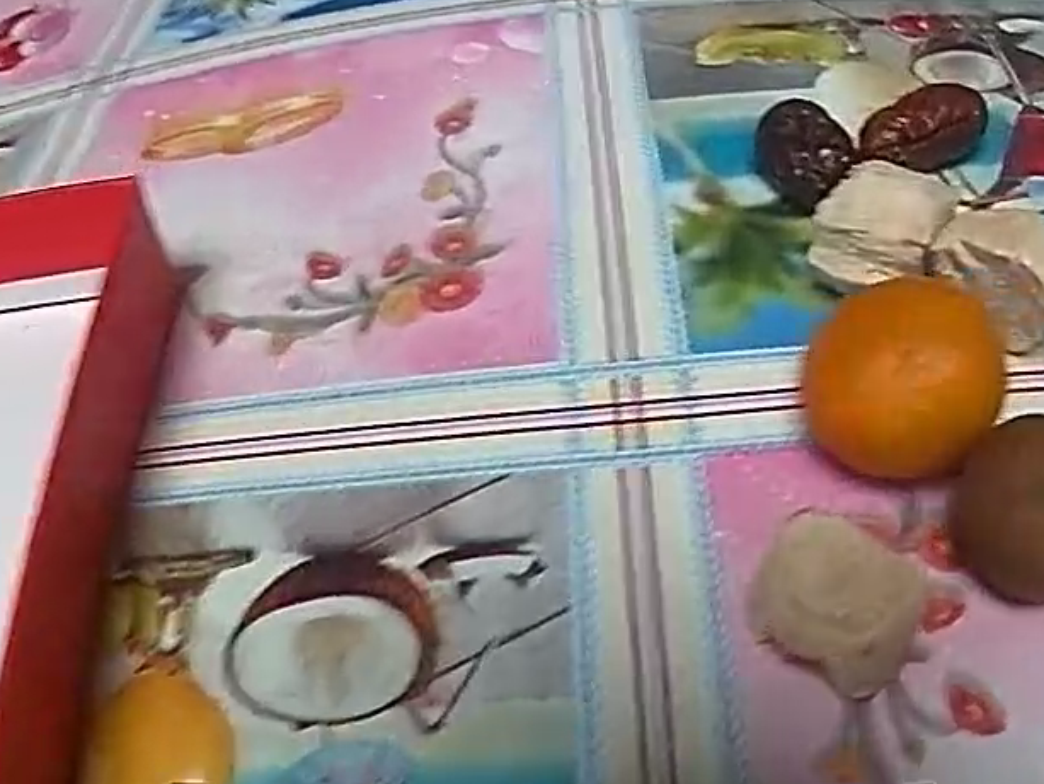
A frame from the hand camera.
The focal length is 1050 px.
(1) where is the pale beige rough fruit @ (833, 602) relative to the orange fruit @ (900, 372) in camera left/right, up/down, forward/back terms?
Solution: left by 1.3 cm; down by 3.2 cm; back by 1.1 cm
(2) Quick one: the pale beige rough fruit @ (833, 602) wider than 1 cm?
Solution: yep
